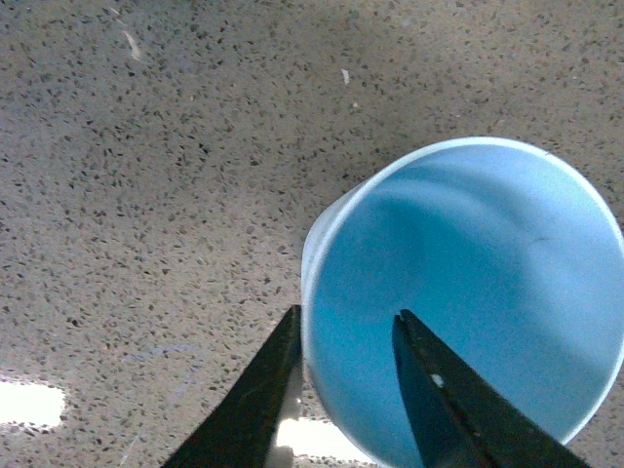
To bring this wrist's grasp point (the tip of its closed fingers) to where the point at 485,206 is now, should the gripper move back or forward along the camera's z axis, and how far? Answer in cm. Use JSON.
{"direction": "forward", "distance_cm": 1.8}

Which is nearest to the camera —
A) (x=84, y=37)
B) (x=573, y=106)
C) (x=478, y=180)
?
(x=478, y=180)

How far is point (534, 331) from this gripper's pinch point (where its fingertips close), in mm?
56

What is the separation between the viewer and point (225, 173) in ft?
0.523

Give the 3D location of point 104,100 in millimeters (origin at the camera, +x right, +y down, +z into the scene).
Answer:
(-81, -55, 152)

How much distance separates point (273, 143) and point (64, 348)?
0.120 meters

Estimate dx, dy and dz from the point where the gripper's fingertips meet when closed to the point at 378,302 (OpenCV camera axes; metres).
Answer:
(0.020, 0.005, 0.063)

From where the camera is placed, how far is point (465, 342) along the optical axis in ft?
0.414

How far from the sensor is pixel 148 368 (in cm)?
16.2

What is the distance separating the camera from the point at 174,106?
15.5 centimetres

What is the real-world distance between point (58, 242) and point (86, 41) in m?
0.079

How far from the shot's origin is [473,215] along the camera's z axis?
0.421 ft

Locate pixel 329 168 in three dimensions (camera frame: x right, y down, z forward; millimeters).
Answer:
(7, -30, 164)

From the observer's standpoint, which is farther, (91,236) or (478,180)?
(91,236)

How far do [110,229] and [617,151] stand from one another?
0.228 m

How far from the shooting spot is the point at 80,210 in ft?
0.505

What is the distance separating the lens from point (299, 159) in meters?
0.163

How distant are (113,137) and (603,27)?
21.9cm

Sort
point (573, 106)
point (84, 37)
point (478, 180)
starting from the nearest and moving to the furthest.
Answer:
point (478, 180)
point (84, 37)
point (573, 106)

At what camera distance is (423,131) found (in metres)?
0.168

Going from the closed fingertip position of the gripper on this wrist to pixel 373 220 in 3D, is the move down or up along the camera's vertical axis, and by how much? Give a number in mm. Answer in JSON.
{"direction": "up", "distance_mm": 29}

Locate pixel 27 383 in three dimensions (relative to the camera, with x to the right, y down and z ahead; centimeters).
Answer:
(-11.6, 5.9, 15.7)

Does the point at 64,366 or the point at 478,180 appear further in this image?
the point at 64,366

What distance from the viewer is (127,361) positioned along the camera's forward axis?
16.1 cm

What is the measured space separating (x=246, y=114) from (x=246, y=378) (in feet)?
0.382

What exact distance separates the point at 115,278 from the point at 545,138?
0.646 feet
